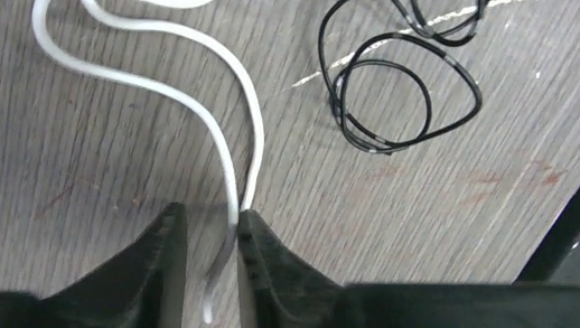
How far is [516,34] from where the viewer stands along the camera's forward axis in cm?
16.1

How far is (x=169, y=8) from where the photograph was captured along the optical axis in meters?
0.122

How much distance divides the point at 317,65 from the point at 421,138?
37 mm

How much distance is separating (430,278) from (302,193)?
0.073m

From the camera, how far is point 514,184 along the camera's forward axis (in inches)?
7.50

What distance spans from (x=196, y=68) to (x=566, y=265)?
0.181 m

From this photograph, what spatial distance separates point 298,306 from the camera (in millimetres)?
73

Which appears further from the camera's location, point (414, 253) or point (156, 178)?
point (414, 253)

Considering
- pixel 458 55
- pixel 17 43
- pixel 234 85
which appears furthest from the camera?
pixel 458 55

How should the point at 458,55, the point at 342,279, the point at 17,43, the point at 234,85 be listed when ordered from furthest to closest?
the point at 342,279
the point at 458,55
the point at 234,85
the point at 17,43

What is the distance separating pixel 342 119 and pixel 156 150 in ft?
0.186

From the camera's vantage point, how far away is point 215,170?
0.148 metres

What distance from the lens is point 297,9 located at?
0.439 feet

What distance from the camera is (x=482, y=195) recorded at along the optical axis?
188 mm

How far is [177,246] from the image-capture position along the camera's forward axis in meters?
0.132

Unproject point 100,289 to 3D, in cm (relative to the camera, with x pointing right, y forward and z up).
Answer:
(-3.2, 7.8, -2.1)

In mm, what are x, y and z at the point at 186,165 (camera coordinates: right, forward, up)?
(-31, 144, 0)

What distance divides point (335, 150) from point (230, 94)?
4.1cm

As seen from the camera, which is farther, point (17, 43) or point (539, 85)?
point (539, 85)

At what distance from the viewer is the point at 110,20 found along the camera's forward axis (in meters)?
0.116

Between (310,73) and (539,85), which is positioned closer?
(310,73)

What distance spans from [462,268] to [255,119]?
11.3 centimetres

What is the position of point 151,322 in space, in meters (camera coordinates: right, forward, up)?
(-0.026, 0.089, -0.030)
